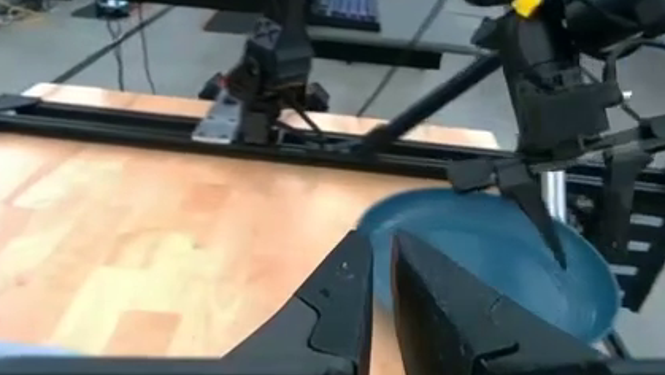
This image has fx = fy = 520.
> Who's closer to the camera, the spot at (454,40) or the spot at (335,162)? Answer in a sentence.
The spot at (335,162) is in front.
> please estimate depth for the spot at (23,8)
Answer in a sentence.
It's about 4.000 meters away.
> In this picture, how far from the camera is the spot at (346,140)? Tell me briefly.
0.704 meters or so.
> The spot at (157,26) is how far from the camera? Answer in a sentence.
The camera is 3.857 meters from the spot at (157,26).
